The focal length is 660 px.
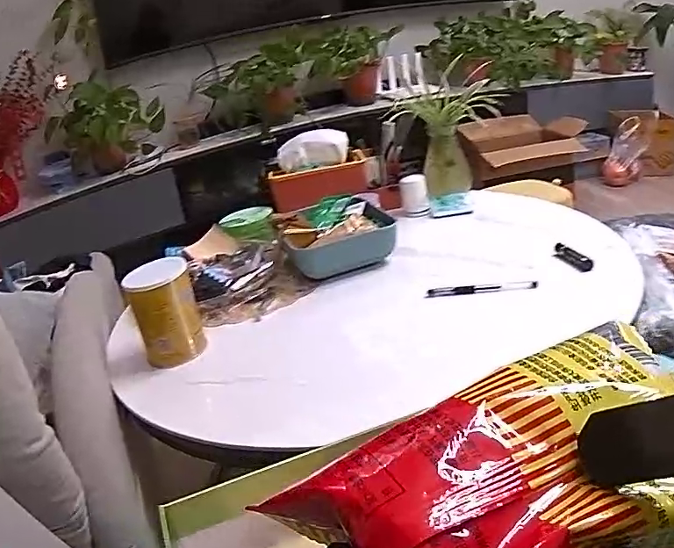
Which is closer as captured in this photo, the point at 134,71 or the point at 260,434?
the point at 260,434

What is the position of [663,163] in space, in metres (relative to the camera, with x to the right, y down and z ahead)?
(1.289, -0.495, 2.433)

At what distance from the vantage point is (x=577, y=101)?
8.084ft

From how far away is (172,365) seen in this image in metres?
0.799

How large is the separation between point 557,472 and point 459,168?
106.2 cm

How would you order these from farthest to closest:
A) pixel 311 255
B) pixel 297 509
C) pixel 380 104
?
pixel 380 104
pixel 311 255
pixel 297 509

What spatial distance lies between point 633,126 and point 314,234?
191.8 centimetres

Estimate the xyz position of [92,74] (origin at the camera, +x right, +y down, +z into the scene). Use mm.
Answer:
(-864, -712, 2114)

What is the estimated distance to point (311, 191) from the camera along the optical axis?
44.66 inches

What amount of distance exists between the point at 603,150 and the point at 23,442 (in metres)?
2.389

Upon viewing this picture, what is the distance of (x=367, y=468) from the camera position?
0.464 feet

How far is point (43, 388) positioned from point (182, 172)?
1.609 m

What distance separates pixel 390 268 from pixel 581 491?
0.817 m

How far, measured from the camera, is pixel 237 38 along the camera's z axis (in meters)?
2.250

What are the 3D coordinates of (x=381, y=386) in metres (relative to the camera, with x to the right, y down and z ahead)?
(0.045, 0.115, 0.666)

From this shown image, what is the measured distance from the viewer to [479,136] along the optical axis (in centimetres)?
223.7

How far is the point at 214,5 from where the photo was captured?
7.060 ft

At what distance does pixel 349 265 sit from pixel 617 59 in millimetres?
2140

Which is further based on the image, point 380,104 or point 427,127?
point 380,104

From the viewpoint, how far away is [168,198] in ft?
7.085

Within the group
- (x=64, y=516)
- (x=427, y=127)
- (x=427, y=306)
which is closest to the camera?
(x=64, y=516)

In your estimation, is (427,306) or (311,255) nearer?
(427,306)

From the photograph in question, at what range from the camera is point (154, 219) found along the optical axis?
215.9cm
